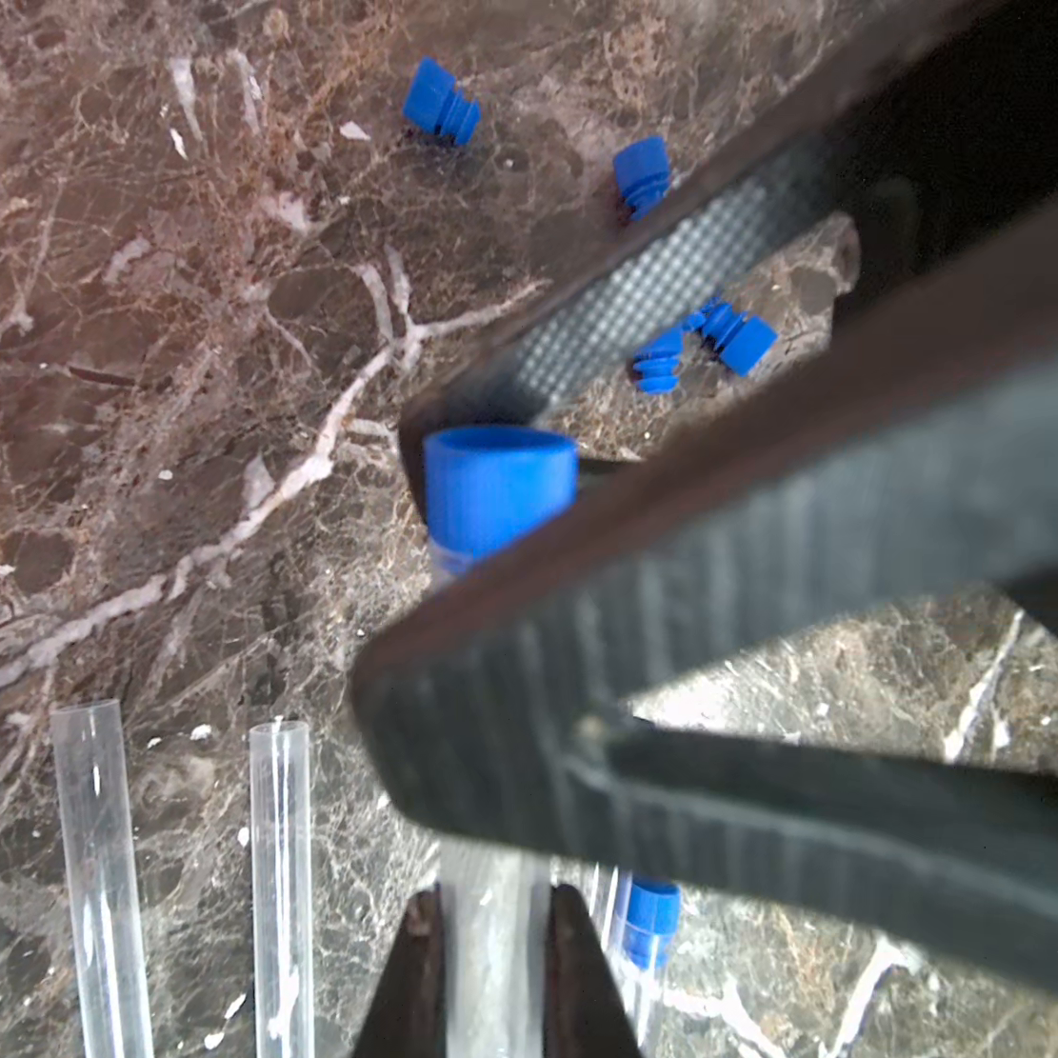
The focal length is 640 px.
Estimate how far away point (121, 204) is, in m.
0.18
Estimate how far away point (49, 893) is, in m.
0.17
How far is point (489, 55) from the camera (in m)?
0.20
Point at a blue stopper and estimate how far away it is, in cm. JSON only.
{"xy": [651, 907], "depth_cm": 17.9}
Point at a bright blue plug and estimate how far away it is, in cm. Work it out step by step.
Position in the image: (435, 109)
Edges: (410, 85), (479, 121)
Size in pixels = √((479 − 410)² + (121 − 85)²) = 78 px
Real size ≈ 2.1 cm
Distance = focal length × real size / size in pixels = 640 × 2.1 / 78 = 17.2 cm
